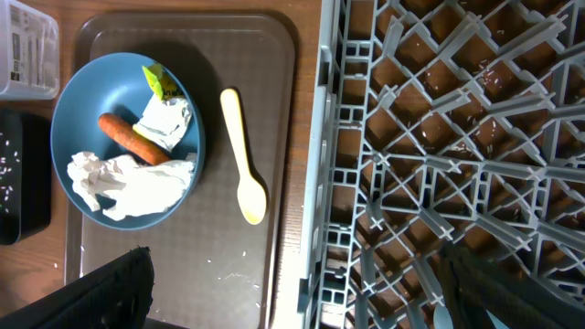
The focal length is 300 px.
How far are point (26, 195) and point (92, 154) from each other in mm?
138

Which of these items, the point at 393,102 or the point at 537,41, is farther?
the point at 393,102

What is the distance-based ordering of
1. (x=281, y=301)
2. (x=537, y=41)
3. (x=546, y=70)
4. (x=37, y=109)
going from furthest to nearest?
1. (x=37, y=109)
2. (x=281, y=301)
3. (x=546, y=70)
4. (x=537, y=41)

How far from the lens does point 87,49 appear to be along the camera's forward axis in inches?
15.47

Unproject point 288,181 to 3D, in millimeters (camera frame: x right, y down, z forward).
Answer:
(-1, 21, 343)

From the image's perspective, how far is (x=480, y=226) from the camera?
0.29 metres

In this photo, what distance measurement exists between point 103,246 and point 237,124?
26.0cm

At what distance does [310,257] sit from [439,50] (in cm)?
23.3

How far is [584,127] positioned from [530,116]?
0.04m

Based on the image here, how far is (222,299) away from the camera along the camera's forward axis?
37.1 cm

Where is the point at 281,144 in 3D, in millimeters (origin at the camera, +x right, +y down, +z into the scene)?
(-10, -21, 341)

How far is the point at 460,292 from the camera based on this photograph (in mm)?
85

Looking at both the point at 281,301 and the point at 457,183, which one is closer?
the point at 457,183

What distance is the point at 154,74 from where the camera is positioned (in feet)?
1.06

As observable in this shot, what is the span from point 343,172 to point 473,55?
17.2cm

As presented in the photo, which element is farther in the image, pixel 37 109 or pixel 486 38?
pixel 37 109

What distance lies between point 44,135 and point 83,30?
156 mm

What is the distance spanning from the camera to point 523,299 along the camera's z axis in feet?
0.21

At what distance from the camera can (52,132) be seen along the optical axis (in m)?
0.35

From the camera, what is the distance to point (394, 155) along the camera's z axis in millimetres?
303

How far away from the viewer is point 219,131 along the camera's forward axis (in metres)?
0.36

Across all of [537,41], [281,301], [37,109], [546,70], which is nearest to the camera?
[537,41]

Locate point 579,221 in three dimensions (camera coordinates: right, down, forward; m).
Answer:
(0.274, 0.056, 0.279)
